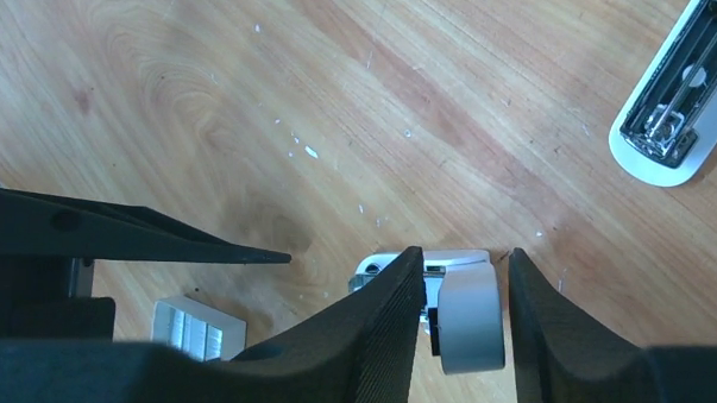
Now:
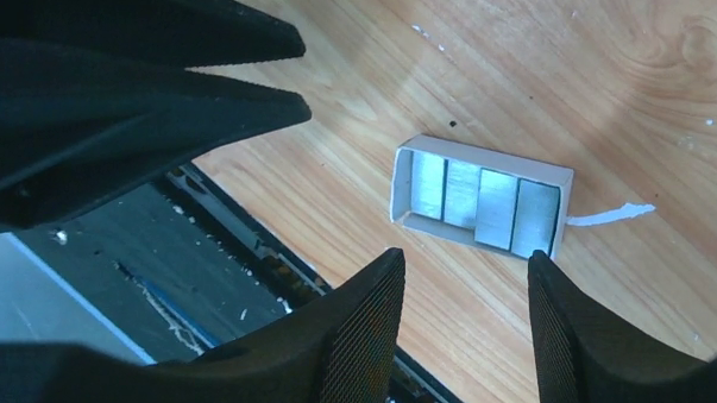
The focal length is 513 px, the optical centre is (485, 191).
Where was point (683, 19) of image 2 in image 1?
[286, 238]
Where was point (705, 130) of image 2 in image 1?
[300, 301]
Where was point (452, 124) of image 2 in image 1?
[196, 289]
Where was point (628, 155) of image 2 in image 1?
[270, 314]
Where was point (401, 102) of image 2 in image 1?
[176, 275]
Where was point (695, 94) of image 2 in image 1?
[294, 280]
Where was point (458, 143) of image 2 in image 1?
[198, 302]
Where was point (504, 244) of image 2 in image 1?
hidden
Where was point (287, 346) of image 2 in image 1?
on the gripper
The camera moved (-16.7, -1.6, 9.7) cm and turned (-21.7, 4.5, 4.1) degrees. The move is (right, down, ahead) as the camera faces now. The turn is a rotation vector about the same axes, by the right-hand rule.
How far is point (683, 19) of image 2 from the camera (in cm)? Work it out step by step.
Same point in image 1: (286, 238)
Lens distortion: small
Corrected for the turn = (286, 238) rotated by (21.7, -4.5, -4.1) degrees = (227, 55)
Disparity in x = 227 - 683 = -456 px
Pixels from centre = 227 - 485 = -258 px
Depth = (focal length * move right - pixels from centre * move ahead) / disparity = (513 * (-16.7) - (-258) * 9.7) / (-456) = (-8567.1 - (-2502.6)) / (-456) = -6064.5 / (-456) = 13.3 cm
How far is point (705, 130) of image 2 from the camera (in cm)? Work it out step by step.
Same point in image 1: (300, 301)
Lens distortion: small
Corrected for the turn = (300, 301) rotated by (21.7, -4.5, -4.1) degrees = (257, 119)
Disparity in x = 257 - 705 = -448 px
Pixels from centre = 257 - 485 = -228 px
Depth = (focal length * move right - pixels from centre * move ahead) / disparity = (513 * (-16.7) - (-228) * 9.7) / (-448) = (-8567.1 - (-2211.6)) / (-448) = -6355.5 / (-448) = 14.2 cm
